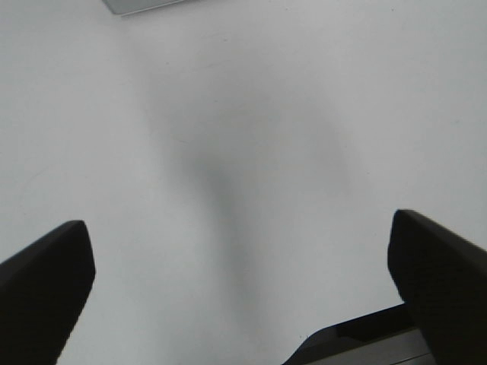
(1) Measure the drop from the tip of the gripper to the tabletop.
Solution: The tips are 0.219 m up.
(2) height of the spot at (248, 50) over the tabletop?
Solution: It's 0.000 m up.
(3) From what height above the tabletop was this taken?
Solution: It's 0.338 m up.
